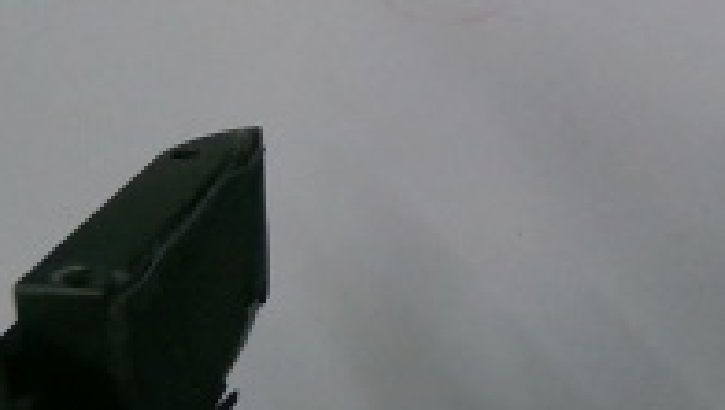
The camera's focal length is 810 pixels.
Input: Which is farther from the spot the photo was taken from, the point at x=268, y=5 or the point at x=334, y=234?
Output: the point at x=268, y=5
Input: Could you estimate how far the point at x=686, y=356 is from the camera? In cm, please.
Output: around 12.9 cm
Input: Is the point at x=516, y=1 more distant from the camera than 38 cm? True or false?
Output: false
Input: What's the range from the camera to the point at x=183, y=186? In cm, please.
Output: around 8.3 cm
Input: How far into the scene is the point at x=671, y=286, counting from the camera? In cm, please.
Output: around 13.5 cm
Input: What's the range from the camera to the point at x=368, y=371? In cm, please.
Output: around 14.0 cm
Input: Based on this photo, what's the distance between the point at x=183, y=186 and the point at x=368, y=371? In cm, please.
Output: around 6.6 cm
